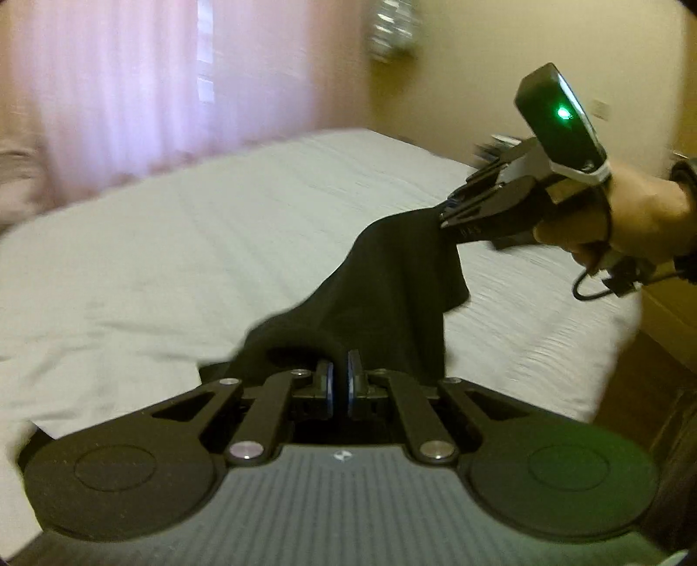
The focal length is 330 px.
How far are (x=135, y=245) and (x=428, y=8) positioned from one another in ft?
7.317

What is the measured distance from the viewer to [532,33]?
111.8 centimetres

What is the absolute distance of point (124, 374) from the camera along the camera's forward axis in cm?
37.2

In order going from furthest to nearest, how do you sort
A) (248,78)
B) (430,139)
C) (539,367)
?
(430,139) > (248,78) > (539,367)

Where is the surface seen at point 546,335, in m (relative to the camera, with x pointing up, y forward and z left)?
(-0.088, 0.459, -0.334)

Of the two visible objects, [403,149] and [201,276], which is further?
[403,149]

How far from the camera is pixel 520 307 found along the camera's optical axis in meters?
0.518

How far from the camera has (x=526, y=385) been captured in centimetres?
38.5

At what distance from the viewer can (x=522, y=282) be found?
57.9 centimetres

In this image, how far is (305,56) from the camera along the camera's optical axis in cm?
156.4

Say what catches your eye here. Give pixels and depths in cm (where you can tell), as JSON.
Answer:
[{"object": "black garment", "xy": [384, 283]}, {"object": "white bed", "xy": [196, 244], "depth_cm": 64.4}, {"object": "pink curtain", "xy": [153, 87], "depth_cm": 117.1}]

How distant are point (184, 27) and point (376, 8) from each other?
124.0 cm

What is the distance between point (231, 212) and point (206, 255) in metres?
0.192

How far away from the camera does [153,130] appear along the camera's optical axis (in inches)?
50.54

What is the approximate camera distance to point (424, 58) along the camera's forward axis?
5.786 feet

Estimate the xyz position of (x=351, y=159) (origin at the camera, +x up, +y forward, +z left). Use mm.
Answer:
(443, 1116, -23)

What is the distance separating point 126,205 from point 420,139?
1.896 metres

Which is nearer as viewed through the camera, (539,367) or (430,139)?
(539,367)
